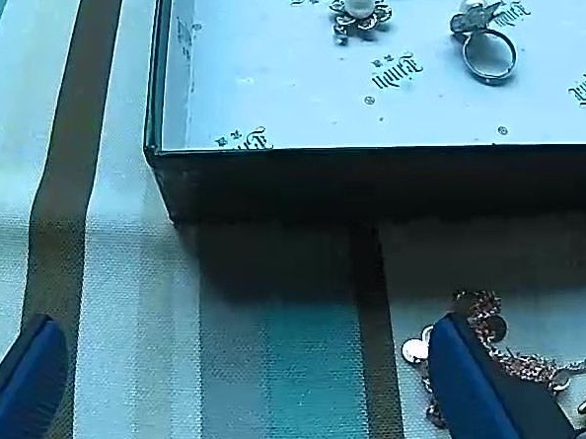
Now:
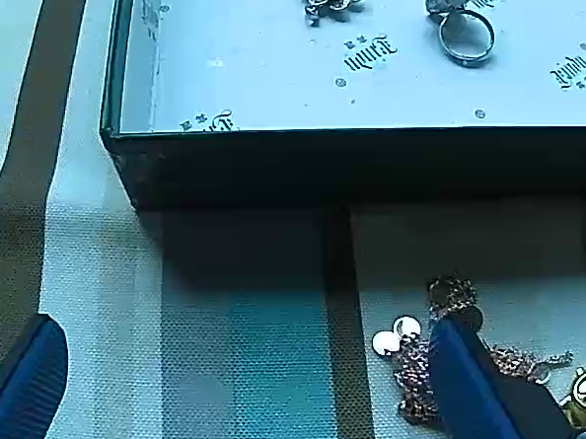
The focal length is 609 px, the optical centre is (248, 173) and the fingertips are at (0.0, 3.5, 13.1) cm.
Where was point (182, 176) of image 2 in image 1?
[218, 191]
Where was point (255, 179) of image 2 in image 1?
[287, 194]
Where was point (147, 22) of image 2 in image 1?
[182, 40]
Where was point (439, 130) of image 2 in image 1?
[463, 148]
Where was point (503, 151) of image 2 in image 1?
[525, 167]
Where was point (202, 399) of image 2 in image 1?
[239, 405]
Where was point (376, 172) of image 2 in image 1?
[405, 188]
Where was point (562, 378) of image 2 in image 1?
[581, 384]
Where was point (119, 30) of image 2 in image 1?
[159, 48]
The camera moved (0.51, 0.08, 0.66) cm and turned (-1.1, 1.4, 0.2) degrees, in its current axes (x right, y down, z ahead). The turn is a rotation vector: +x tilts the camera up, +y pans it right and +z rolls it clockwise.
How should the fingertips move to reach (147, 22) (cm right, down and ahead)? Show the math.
Same point in image 1: (182, 40)
Lens distortion: too large to triangulate
Estimated depth: about 18.2 cm
Right of the camera: about -3.1 cm
Down from the camera: about -4.7 cm
From the fingertips = (right, down, depth) - fingertips = (-3.1, -4.7, 18.2) - (0.0, 3.5, 13.1) = (-3.1, -8.2, 5.1) cm
Would the fingertips close on that exact spot? no
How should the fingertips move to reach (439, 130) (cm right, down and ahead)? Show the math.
Same point in image 1: (463, 148)
Lens distortion: too large to triangulate
Estimated depth: about 13.0 cm
Right of the camera = (x - centre x) * depth / focal length = (439 - 248) * 13.0 / 609 = 4.1 cm
Down from the camera = (y - centre y) * depth / focal length = (130 - 173) * 13.0 / 609 = -0.9 cm
From the fingertips = (right, down, depth) - fingertips = (4.1, -0.9, 13.0) - (0.0, 3.5, 13.1) = (4.1, -4.4, -0.1) cm
Would the fingertips close on that exact spot? no
